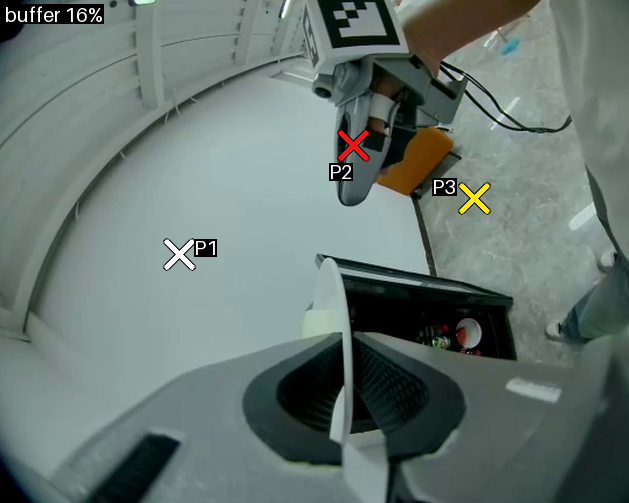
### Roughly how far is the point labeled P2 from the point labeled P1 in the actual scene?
1047 millimetres

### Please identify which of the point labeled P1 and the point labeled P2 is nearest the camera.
the point labeled P2

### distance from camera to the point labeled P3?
948 millimetres

